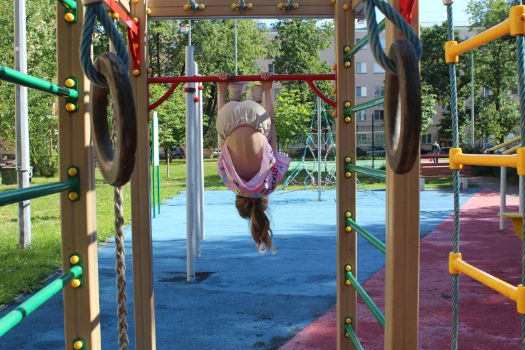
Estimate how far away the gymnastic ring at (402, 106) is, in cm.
93.0
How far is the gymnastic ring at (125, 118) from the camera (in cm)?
93.6
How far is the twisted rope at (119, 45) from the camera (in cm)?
106.1
